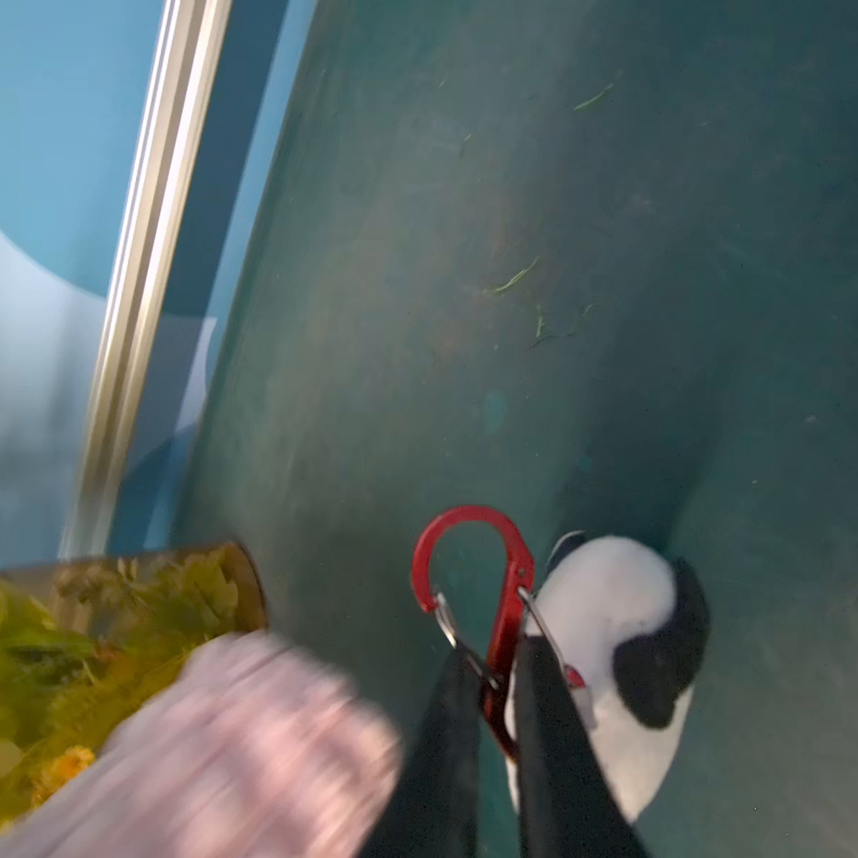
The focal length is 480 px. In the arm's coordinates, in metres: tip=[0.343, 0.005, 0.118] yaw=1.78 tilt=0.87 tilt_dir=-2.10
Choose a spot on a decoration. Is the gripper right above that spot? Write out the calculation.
Decoration: at (607, 617)
Spot straight below the gripper: (692, 570)
Error right in the image ~ -0.019 m
Error up in the image ~ -0.013 m
Image right, in the arm's axes = (cos(yaw), sin(yaw)) = (cos(1.78), sin(1.78)) = (-0.208, 0.978)
Image up, in the arm's axes = (-sin(yaw), cos(yaw)) = (-0.978, -0.208)
Move = error right * image right + error up * image up = -0.019 * (-0.208, 0.978) + (-0.013) * (-0.978, -0.208) = (0.017, -0.016) m
New position = tip + move = (0.343, 0.005) + (0.017, -0.016) = (0.360, -0.011) m
Distance to move = sqrt(0.017**2 + (-0.016)**2) = 0.023 m
Lined up (within 0.02 m)? 0.023 >= 0.02, so no
